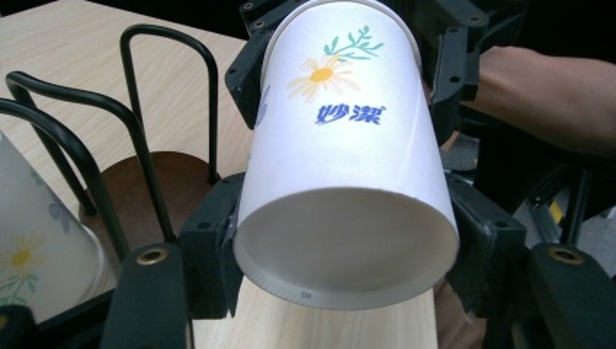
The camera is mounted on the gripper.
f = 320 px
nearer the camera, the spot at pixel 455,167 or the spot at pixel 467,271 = The spot at pixel 467,271
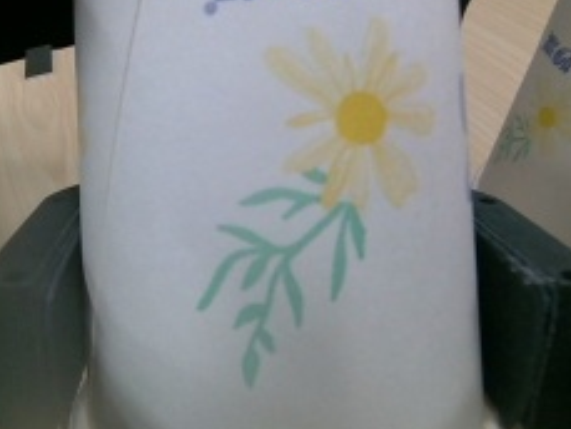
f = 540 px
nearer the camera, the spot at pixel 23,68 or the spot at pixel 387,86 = The spot at pixel 387,86
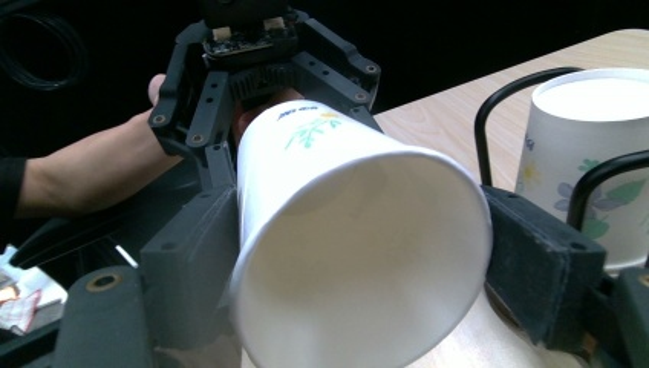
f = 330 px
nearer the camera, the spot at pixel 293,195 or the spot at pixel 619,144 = The spot at pixel 293,195
